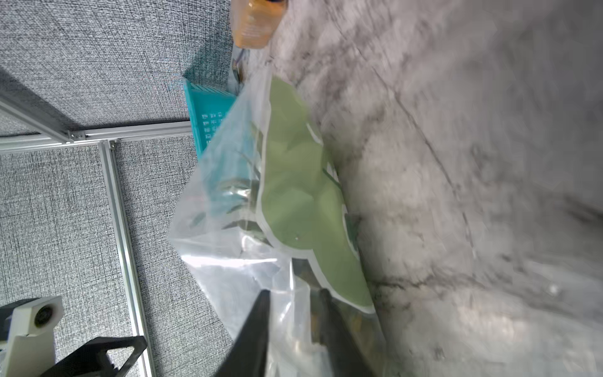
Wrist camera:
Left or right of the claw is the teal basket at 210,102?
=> Left
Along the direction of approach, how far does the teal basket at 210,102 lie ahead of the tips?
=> 32cm
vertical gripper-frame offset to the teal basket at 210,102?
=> Up by 4cm
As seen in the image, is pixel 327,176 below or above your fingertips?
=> Above
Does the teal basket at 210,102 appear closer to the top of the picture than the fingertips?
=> Yes
